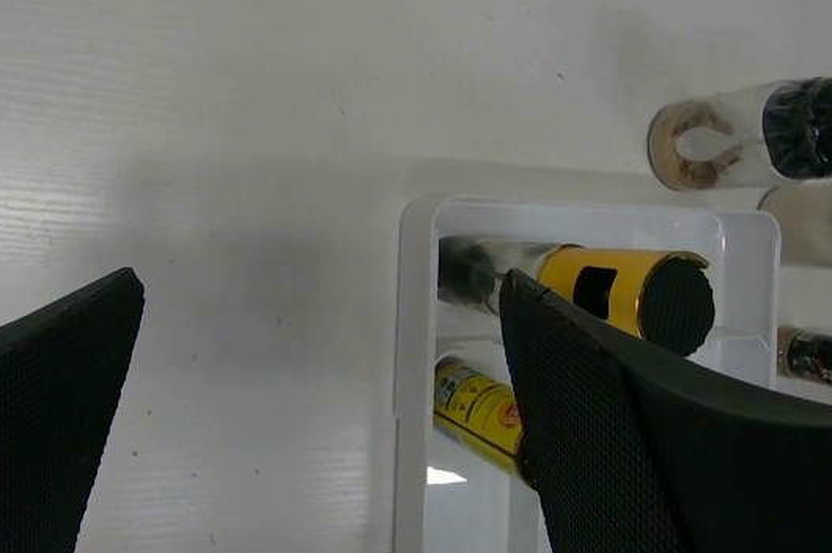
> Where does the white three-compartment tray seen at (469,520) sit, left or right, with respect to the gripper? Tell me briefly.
Right, as far as I can tell.
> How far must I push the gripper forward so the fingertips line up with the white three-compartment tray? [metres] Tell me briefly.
Approx. 0.012 meters.
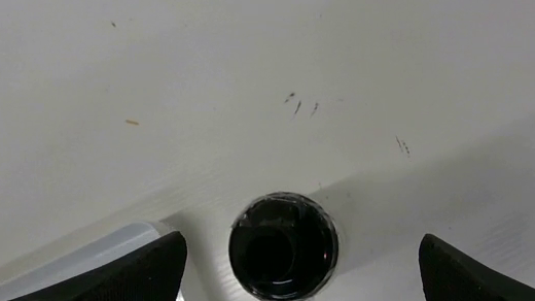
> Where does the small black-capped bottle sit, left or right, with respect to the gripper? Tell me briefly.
Left, as far as I can tell.
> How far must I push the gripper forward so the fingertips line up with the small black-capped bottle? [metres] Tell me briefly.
Approx. 0.016 meters.
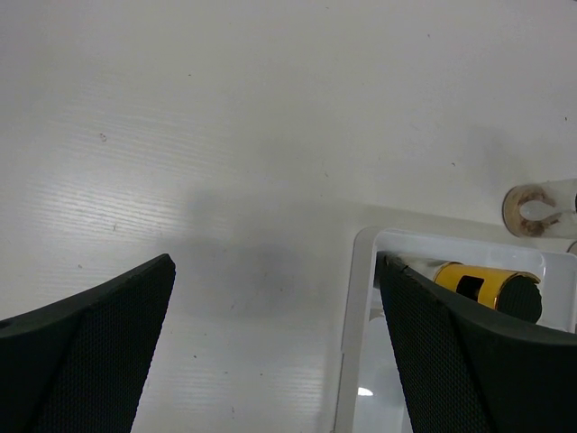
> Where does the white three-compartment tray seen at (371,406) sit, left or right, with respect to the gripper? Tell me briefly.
Right, as far as I can tell.
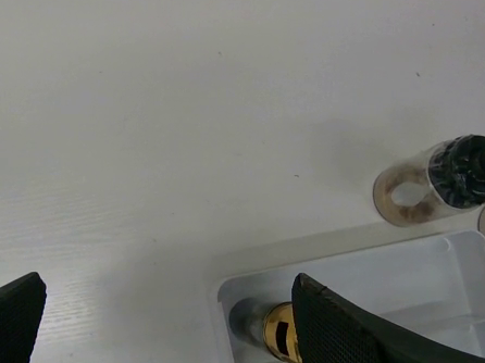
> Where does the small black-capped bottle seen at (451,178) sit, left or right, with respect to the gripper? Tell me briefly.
Right, as far as I can tell.
